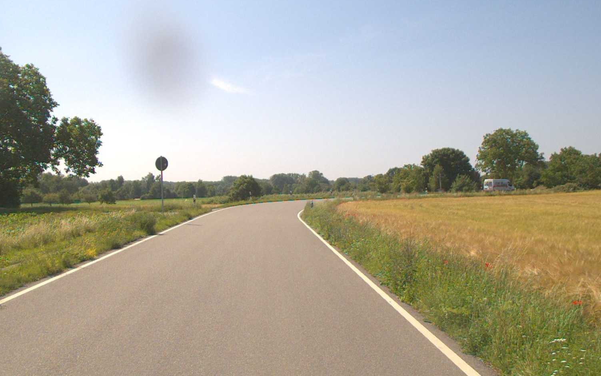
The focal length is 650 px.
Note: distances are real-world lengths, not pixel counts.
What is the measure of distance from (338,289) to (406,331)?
3.05m

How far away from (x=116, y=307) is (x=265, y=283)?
2.99 meters

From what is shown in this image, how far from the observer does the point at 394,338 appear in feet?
22.5

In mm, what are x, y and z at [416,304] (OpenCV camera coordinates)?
(1610, 1543, 9055)

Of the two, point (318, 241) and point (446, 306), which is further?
point (318, 241)

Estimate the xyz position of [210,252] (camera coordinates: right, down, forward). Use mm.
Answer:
(-2190, 1512, 15709)

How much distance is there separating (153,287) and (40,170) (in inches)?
2104

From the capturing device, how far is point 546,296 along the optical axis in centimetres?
698

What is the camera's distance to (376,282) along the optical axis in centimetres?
1111

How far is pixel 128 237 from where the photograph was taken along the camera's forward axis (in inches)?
716

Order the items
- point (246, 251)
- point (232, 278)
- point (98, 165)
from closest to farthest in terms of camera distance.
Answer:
point (232, 278) → point (246, 251) → point (98, 165)

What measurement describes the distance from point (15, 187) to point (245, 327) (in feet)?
197

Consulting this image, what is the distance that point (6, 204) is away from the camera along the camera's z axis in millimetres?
59546

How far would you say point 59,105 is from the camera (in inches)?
2451

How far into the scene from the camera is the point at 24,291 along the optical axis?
9.52 metres

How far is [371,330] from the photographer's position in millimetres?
7185

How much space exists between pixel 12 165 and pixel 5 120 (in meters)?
4.86

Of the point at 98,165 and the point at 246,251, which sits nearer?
the point at 246,251

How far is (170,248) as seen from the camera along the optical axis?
16.6 metres

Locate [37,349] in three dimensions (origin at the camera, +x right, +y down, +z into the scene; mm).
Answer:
(-2582, 1507, 6255)

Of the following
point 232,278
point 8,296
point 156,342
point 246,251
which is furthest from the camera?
point 246,251

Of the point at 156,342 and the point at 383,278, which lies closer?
the point at 156,342

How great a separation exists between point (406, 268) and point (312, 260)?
464cm
